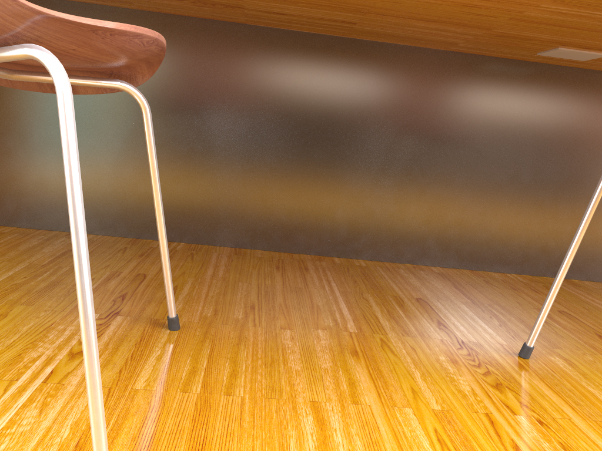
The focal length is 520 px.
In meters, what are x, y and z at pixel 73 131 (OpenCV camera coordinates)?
(-0.18, -0.08, 0.42)

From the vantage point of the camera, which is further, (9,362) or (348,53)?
(348,53)

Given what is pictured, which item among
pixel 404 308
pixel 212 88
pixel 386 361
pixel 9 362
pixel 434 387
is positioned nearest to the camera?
pixel 9 362

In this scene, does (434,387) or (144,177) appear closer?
(434,387)

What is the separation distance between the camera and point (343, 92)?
131 cm

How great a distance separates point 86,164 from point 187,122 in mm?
272

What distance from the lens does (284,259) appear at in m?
1.30

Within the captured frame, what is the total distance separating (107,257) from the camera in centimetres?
114

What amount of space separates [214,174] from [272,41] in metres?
0.36

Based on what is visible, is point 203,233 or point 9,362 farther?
point 203,233

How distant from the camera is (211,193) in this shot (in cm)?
133

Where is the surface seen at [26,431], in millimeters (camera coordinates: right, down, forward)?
(-270, 204, 514)

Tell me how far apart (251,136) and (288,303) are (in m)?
0.51

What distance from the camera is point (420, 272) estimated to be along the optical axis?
1326mm

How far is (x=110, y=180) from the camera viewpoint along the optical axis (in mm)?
1307

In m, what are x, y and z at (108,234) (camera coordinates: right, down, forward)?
(-0.49, 0.02, 1.33)

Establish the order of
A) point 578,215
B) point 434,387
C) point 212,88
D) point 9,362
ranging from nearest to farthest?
point 9,362 < point 434,387 < point 212,88 < point 578,215

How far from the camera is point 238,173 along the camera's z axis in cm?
133

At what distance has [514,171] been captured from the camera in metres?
1.37

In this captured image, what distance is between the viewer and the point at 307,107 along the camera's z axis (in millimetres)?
1308

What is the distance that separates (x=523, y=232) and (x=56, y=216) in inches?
48.1

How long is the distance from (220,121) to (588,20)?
2.65 ft

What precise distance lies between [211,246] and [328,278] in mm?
343
